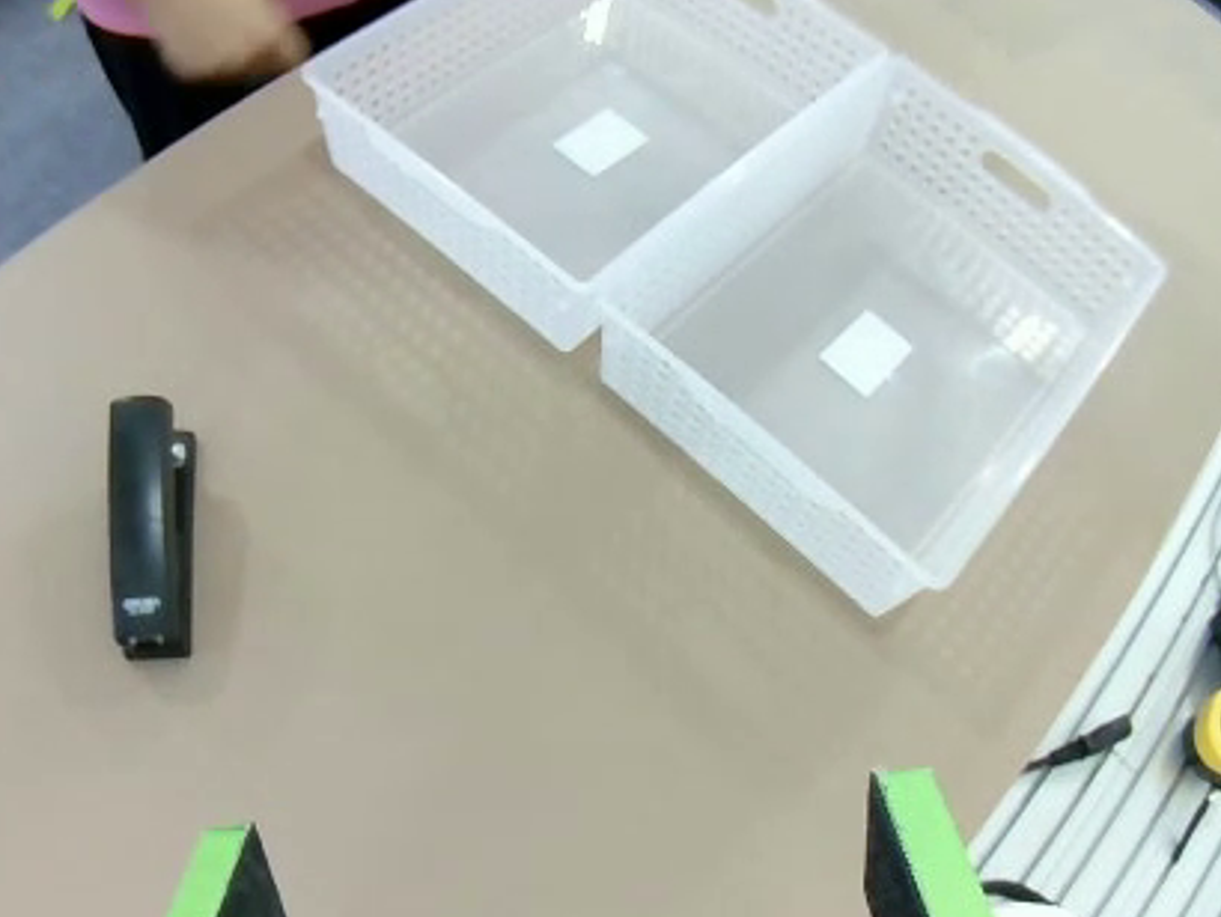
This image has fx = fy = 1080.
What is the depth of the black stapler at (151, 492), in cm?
50.0
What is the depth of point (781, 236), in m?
0.617
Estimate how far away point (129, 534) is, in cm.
46.9
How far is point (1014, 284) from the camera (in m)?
0.616
